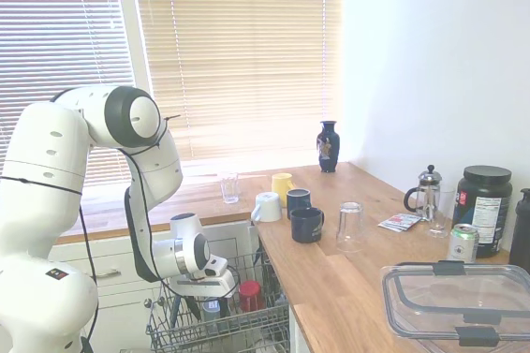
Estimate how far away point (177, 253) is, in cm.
89.5
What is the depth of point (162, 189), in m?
0.80
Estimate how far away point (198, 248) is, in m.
0.91
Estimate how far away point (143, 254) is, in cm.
90.1
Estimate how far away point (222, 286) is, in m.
1.04
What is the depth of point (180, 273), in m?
0.92
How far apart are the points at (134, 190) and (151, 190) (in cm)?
4.0
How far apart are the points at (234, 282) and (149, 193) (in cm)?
38.5
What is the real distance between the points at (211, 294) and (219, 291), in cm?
3.1
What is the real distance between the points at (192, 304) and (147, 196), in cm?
43.5
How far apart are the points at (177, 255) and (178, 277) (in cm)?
19.7
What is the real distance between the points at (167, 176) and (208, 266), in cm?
31.7
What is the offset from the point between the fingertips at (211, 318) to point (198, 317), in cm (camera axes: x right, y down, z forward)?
-4.1, -0.3, 0.1
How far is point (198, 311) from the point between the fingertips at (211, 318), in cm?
4.7
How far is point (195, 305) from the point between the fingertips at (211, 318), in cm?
6.5
